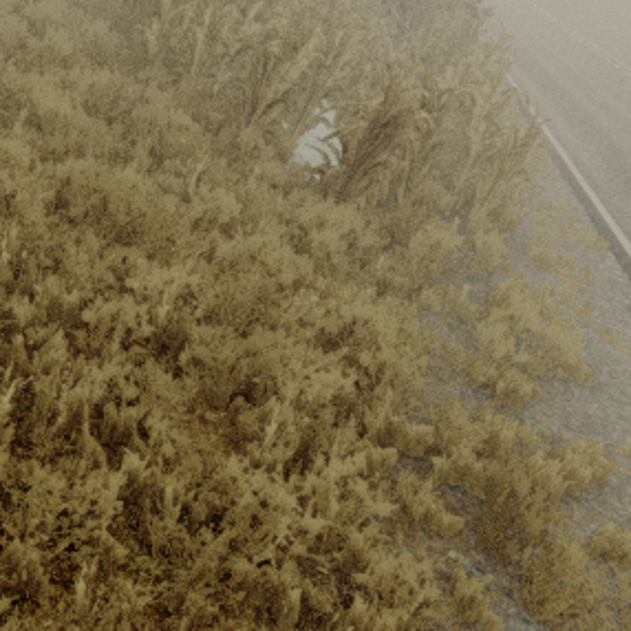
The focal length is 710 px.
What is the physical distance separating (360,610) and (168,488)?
1.16 meters

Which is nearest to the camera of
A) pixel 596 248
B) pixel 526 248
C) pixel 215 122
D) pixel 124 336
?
pixel 124 336

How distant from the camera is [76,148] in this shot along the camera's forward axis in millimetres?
6346

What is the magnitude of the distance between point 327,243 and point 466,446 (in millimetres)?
2576

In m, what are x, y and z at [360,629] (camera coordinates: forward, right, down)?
(3.79, 0.20, 1.62)

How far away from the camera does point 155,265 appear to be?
201 inches

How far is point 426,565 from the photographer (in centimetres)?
393

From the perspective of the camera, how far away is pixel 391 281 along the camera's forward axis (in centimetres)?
739

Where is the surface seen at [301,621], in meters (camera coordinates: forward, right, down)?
(3.91, -0.11, 1.65)

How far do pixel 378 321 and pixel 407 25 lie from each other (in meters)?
15.4

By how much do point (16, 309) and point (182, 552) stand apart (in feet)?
6.12

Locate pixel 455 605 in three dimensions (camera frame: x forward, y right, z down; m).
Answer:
(4.23, 0.75, 1.64)

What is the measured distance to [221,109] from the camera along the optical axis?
9.31 metres

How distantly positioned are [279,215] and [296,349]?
2.54 metres

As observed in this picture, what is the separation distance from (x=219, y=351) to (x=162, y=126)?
3.85 metres

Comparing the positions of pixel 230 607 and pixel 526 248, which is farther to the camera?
pixel 526 248

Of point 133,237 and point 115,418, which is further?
point 133,237

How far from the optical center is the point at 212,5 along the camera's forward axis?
9.24 m

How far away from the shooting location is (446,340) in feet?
22.1

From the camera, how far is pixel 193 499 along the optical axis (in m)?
4.07

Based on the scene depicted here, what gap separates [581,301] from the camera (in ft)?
30.6

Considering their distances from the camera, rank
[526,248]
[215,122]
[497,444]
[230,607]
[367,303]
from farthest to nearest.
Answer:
[526,248]
[215,122]
[367,303]
[497,444]
[230,607]

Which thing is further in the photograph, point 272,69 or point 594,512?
point 272,69
